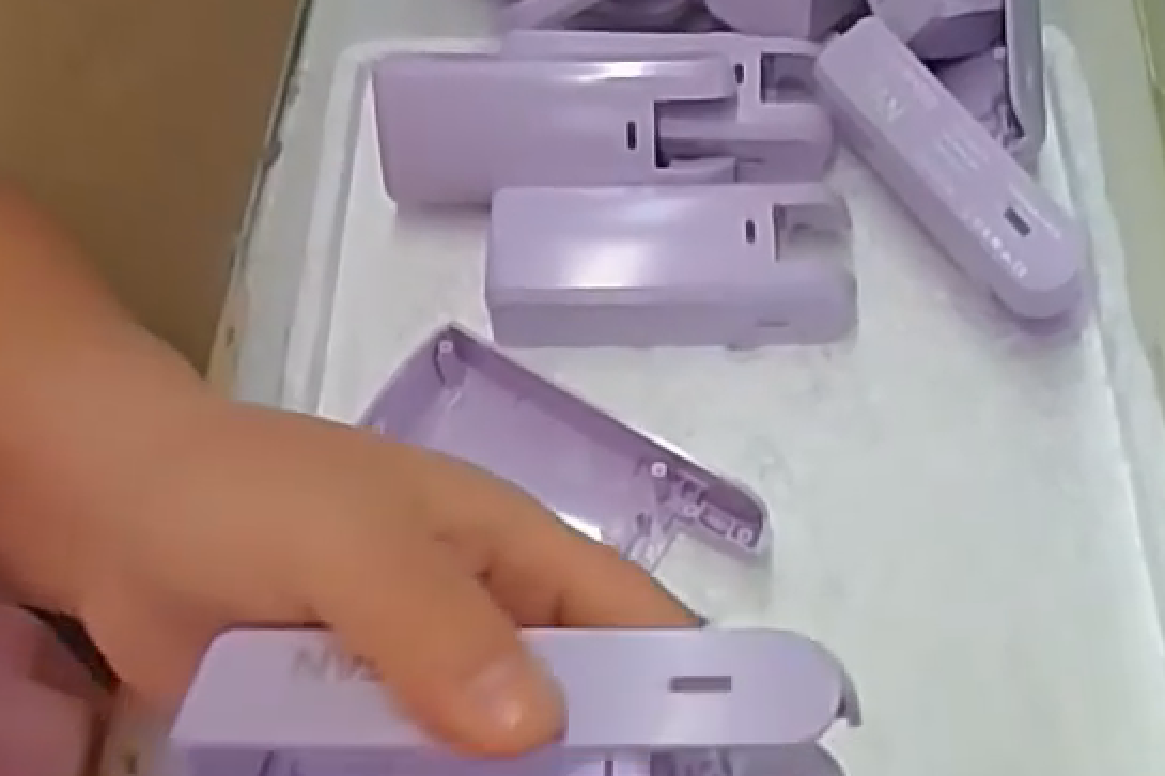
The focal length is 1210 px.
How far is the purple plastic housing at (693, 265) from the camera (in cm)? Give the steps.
Edges: (485, 265), (854, 265)
True span ≈ 11.2 cm
Span in pixels = 854 − 485 = 369 px
Distance = focal length × true span / span in pixels = 1210 × 11.2 / 369 = 36.7 cm
